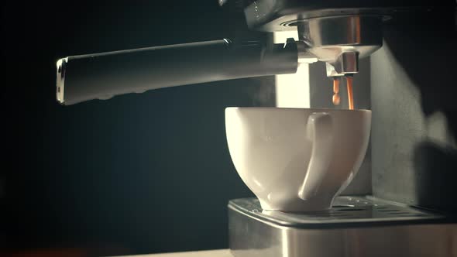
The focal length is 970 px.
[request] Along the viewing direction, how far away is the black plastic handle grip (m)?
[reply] 0.550 meters
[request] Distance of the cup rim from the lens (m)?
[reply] 0.547 meters
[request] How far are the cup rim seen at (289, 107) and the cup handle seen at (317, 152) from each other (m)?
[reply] 0.032 meters
